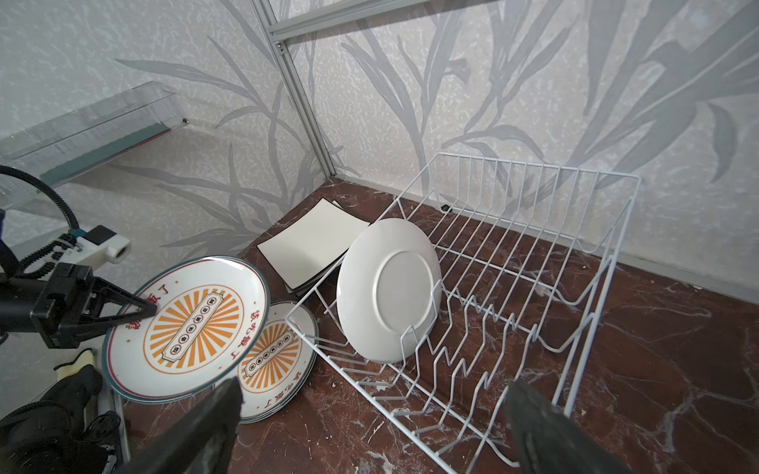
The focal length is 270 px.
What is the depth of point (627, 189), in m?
0.402
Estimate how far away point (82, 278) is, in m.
0.322
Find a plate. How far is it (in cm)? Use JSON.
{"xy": [167, 354], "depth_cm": 34.3}
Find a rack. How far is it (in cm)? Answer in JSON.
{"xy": [523, 226], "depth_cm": 51.3}
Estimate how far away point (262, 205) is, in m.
0.828
